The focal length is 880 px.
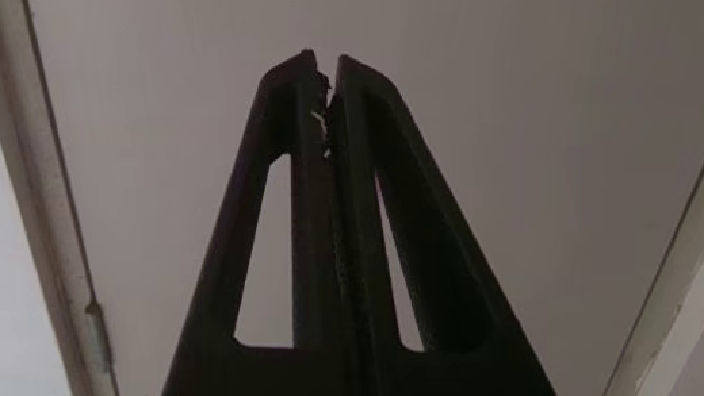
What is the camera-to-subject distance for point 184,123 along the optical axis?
2.192ft

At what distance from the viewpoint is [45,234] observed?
0.746m

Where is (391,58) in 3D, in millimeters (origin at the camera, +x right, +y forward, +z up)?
(27, 625, 101)

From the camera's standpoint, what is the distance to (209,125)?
26.40 inches

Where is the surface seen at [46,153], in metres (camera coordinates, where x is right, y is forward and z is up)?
(-0.250, 0.690, 0.037)

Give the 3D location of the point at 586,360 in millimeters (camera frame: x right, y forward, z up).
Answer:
(223, 889, -154)

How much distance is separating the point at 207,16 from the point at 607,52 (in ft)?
0.922

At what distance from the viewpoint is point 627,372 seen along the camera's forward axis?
2.951ft

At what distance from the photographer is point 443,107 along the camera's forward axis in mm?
659

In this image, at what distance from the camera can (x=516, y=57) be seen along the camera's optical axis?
2.067 ft

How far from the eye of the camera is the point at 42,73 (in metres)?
0.632

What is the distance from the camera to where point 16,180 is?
0.680 metres

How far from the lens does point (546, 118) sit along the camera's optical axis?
671 mm

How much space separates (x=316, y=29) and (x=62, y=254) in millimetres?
339

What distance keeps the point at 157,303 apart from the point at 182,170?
178mm
